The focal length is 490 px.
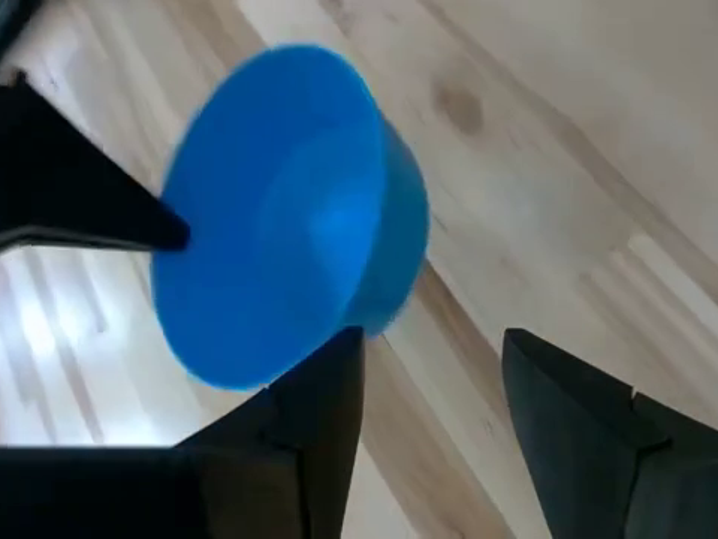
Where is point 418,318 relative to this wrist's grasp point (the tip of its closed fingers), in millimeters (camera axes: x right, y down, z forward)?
(14, 6, 155)

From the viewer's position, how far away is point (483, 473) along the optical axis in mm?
231

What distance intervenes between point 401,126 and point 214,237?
139 millimetres

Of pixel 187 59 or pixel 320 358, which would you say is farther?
pixel 187 59

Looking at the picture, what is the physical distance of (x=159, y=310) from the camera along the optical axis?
0.629ft

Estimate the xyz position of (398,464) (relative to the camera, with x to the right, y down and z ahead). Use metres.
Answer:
(0.021, 0.103, 0.254)

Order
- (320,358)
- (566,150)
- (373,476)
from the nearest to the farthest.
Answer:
(320,358) < (566,150) < (373,476)

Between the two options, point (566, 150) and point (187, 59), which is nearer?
point (566, 150)

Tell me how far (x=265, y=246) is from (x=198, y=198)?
3.4 cm

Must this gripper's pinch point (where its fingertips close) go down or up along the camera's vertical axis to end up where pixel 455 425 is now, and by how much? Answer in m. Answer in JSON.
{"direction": "down", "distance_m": 0.059}

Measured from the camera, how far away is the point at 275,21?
0.364 metres

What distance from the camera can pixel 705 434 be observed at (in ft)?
0.190

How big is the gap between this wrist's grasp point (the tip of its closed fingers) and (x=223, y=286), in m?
0.121

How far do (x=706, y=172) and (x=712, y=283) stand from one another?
50mm

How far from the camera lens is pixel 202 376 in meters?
0.171

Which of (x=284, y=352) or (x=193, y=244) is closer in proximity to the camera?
(x=284, y=352)

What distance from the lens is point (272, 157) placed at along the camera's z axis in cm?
20.7

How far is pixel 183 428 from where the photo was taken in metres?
0.336

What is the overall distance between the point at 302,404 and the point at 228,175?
15.8cm

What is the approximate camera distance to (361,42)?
1.046 ft

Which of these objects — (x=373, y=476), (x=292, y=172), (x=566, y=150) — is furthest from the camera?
(x=373, y=476)

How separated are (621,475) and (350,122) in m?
0.152

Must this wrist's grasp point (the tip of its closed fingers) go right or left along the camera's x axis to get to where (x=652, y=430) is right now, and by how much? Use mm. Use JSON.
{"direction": "right", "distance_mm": 20}

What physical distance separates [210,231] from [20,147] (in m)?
0.069

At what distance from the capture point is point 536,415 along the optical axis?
85 mm

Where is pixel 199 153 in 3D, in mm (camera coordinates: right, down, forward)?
(-66, -48, 207)

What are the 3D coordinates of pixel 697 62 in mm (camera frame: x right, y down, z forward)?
(158, -97, 214)
